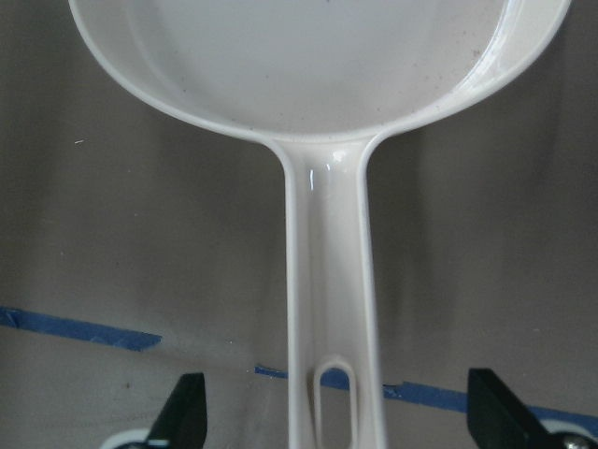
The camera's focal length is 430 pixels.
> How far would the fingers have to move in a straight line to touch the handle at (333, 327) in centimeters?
roughly 3.0 centimeters
